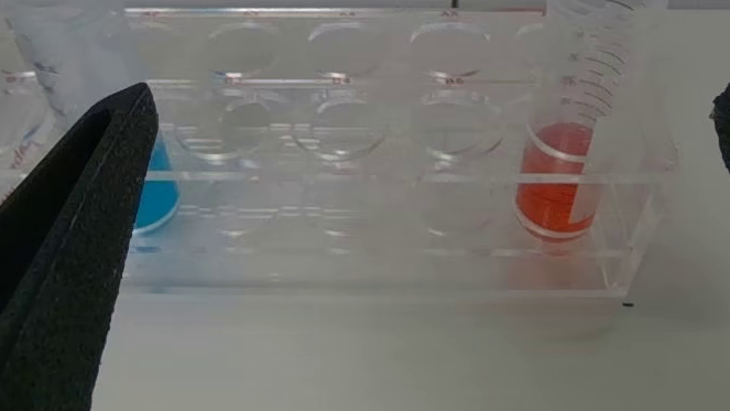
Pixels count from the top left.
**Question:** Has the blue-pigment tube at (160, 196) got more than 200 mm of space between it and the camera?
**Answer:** Yep

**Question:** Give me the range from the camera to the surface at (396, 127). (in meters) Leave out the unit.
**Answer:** 0.320

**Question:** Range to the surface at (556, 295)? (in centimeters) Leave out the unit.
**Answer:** 28.0

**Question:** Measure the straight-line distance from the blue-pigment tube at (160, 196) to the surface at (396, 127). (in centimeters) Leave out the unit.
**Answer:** 10.9

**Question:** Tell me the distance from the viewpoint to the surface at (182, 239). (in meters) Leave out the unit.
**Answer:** 0.301

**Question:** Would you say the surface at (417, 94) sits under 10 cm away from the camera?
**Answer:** Nope

